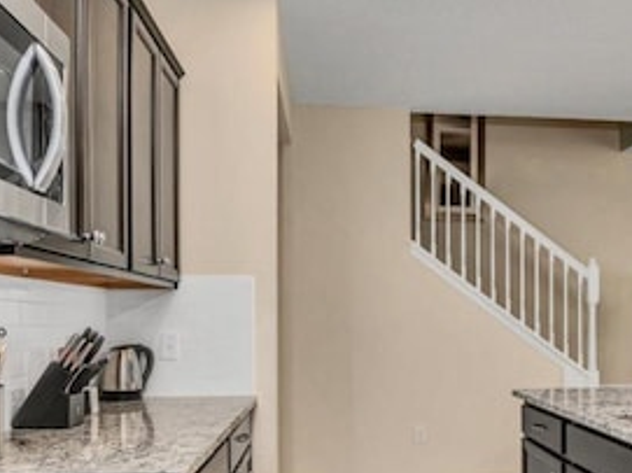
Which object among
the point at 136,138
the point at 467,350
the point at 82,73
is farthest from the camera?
the point at 467,350

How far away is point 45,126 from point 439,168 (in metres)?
4.58

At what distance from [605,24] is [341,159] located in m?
2.18

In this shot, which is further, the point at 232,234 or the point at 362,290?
the point at 362,290

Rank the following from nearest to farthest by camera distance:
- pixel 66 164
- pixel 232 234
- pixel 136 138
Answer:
pixel 66 164 → pixel 136 138 → pixel 232 234

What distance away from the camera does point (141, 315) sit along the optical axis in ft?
11.3

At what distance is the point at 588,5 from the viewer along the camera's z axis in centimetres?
354

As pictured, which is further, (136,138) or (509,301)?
(509,301)

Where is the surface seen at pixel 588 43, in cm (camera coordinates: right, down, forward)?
(151, -108, 404)

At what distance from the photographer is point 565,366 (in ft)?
16.8

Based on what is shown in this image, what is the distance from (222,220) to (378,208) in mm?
2062

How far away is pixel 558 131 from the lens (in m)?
6.65

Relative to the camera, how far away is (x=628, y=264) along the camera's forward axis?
6.55 m

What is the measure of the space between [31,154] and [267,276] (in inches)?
78.3

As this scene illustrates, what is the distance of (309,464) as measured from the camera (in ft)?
17.1

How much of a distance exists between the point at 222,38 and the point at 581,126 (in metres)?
4.17

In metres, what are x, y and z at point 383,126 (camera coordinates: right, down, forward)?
(0.50, -0.77, 5.41)

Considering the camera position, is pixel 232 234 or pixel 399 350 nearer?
pixel 232 234

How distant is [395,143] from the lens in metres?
5.39

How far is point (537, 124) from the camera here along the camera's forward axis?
6625mm

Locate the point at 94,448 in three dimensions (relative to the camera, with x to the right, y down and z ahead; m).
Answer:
(-0.58, 0.58, 2.19)

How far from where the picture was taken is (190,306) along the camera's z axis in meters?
3.44

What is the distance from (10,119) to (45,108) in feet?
0.49
